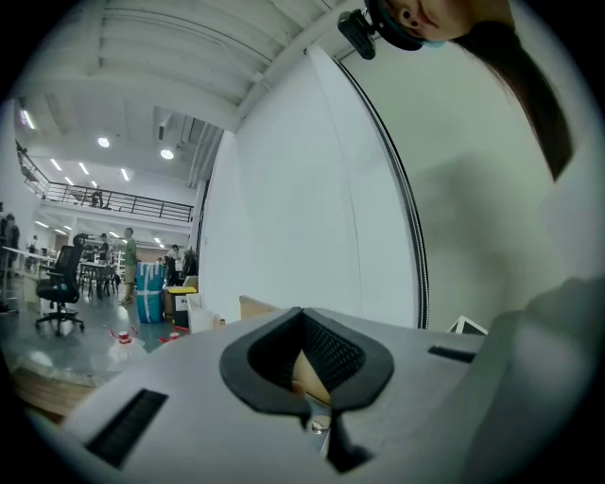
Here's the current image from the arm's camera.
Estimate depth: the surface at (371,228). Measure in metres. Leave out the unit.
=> 0.253
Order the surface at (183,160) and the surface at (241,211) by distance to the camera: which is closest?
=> surface at (241,211)
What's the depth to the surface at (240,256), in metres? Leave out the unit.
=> 0.714
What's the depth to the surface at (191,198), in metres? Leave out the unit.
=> 5.022
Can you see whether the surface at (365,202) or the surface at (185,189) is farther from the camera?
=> surface at (185,189)
